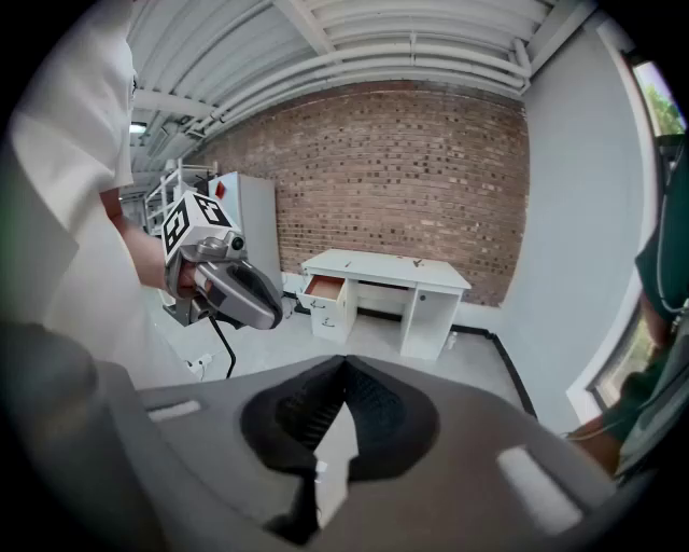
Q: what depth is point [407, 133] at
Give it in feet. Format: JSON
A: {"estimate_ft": 3.8}
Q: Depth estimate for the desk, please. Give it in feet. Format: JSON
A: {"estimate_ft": 3.8}
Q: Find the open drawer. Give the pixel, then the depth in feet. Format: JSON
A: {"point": [322, 288], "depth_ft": 4.5}
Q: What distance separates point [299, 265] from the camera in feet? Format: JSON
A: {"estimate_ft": 6.6}
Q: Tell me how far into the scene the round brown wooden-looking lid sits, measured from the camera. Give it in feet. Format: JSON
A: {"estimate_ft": null}
